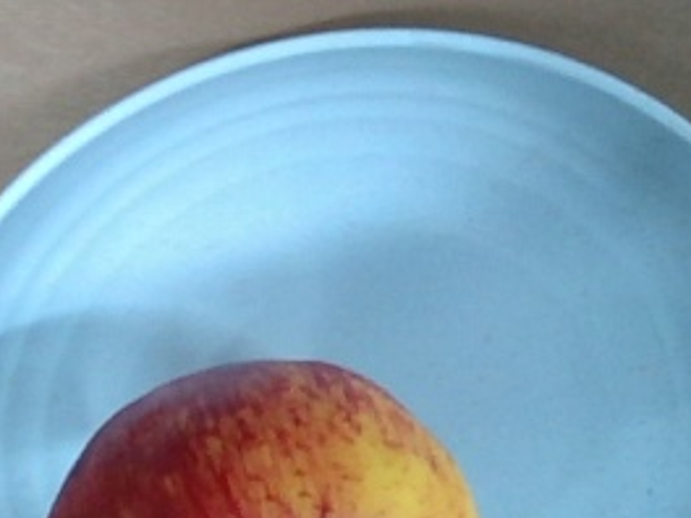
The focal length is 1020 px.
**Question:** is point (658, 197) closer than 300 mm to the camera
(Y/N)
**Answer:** Y

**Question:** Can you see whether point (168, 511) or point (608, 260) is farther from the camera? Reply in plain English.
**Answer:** Seen from the camera, of point (168, 511) and point (608, 260) the further one is point (608, 260).

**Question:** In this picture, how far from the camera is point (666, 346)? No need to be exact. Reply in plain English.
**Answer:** The z-distance from the camera to point (666, 346) is 221 mm.

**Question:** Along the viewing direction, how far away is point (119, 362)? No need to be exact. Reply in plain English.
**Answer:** The photo places point (119, 362) at a depth of 211 mm.

